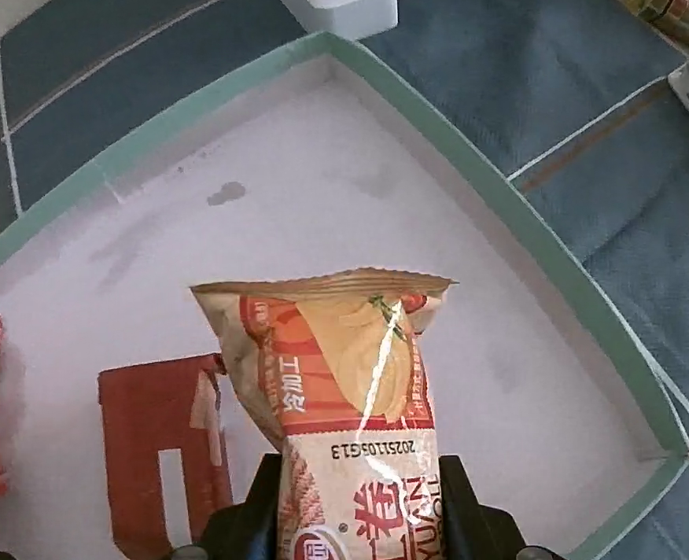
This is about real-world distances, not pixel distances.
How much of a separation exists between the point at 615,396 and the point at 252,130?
0.194 metres

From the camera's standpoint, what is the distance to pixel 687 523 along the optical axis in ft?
0.445

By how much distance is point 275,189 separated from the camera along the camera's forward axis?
0.675 ft

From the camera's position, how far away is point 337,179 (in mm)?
205

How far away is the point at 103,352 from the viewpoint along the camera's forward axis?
184mm

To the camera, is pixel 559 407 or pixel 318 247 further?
pixel 318 247

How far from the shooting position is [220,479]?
141 millimetres

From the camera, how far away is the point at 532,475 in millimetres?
152

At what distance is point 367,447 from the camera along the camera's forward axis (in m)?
0.091

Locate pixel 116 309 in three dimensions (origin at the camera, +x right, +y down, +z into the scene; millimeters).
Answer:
(-98, 11, 191)

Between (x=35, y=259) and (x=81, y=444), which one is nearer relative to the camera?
(x=81, y=444)

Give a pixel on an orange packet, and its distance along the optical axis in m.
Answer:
[348,416], 0.093 m

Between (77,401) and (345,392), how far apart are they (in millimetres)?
142

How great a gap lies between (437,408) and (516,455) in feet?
0.110

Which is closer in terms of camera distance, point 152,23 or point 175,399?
point 175,399

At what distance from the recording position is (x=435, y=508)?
0.290 feet

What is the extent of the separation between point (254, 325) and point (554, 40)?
24.2 cm

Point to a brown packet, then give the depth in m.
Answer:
(159, 455), 0.141 m

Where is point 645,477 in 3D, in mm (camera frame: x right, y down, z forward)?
(114, 71, 145)
